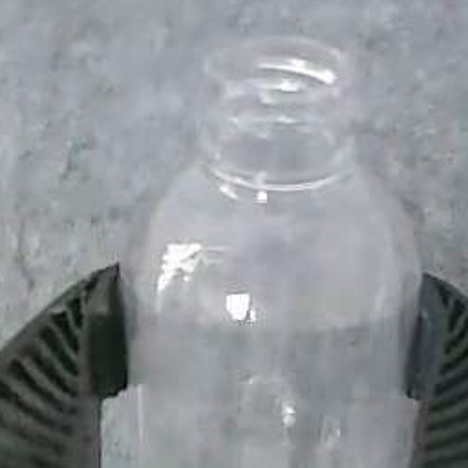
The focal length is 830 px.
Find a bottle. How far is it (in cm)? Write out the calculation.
Location: (273, 269)
Opposite edges: (128, 320), (412, 320)
Size in pixels = 412 - 128 = 284 px
Physical size ≈ 4.3 cm
Distance = focal length · physical size / size in pixels = 830 · 4.3 / 284 = 12.6 cm
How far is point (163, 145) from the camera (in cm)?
24.6
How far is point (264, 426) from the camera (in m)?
0.125
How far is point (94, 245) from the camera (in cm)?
23.4
